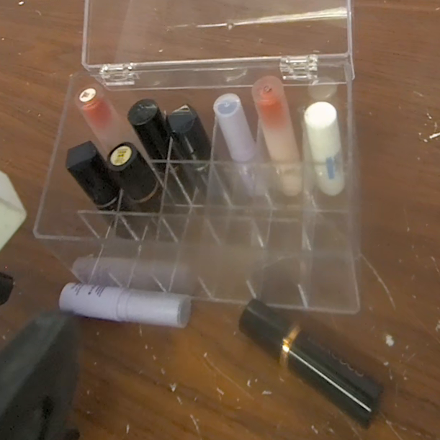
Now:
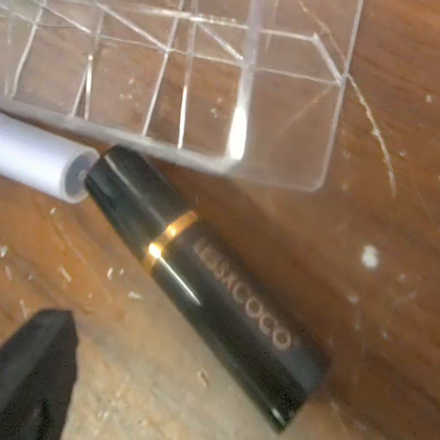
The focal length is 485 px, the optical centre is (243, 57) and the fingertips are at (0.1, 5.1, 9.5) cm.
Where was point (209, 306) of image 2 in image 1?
[320, 368]
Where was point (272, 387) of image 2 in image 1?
[361, 403]
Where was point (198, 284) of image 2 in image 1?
[312, 358]
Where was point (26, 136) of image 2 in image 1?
[158, 298]
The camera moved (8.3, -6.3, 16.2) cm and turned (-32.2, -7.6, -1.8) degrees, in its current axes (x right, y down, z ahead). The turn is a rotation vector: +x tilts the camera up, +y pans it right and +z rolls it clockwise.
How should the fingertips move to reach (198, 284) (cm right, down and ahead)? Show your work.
Same point in image 1: (312, 358)
Lens distortion: small, but non-square pixels can throw off triangulation
Estimated depth ≈ 12.5 cm
Right of the camera ≈ -1.2 cm
Down from the camera ≈ 5.5 cm
Offset = (right, down, depth) − fingertips = (-1.2, 5.5, 12.5) − (0.1, 5.1, 9.5) = (-1.3, 0.4, 3.0) cm
Is that point where the fingertips would close? no
